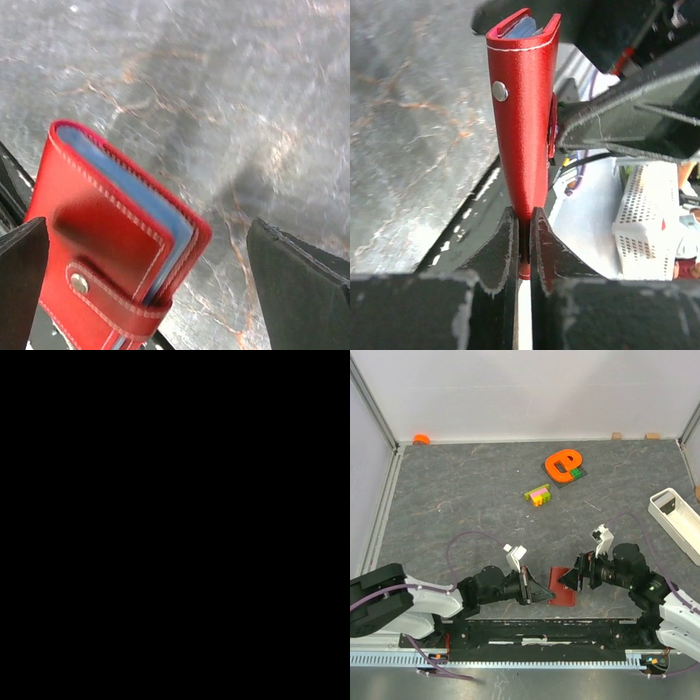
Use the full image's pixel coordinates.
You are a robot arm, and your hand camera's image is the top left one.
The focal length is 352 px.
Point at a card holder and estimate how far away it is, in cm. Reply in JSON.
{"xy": [109, 247], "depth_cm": 14.0}
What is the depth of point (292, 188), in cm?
19.8
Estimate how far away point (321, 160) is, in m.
0.19
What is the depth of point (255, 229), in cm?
13.5
